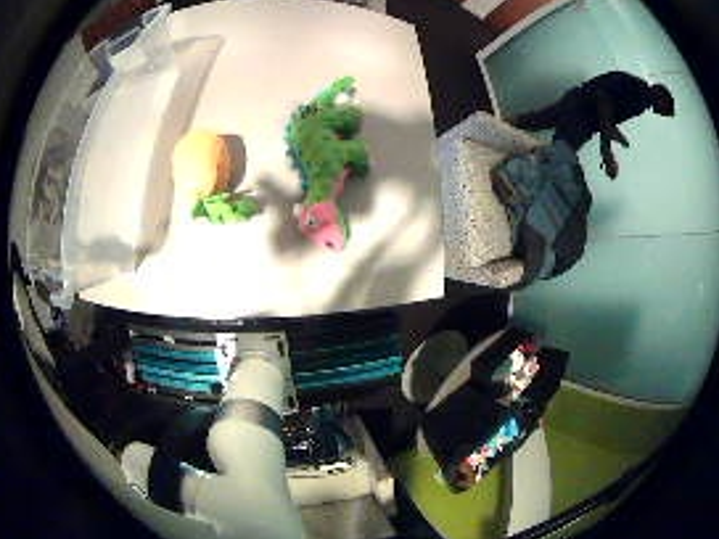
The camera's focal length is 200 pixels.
[request] Which is nearest the camera out of the burger toy seen at (212, 167) and the white table seen at (265, 268)?
[reply] the burger toy
[request] Which is nearest the camera out of the spot at (458, 318) and the spot at (450, 196)?
[reply] the spot at (450, 196)
[request] Which is nearest the camera out of the spot at (397, 323) and the spot at (289, 376)?
[reply] the spot at (289, 376)
[request] Which is nearest the camera out of the spot at (289, 215) and the spot at (384, 397)?
[reply] the spot at (289, 215)
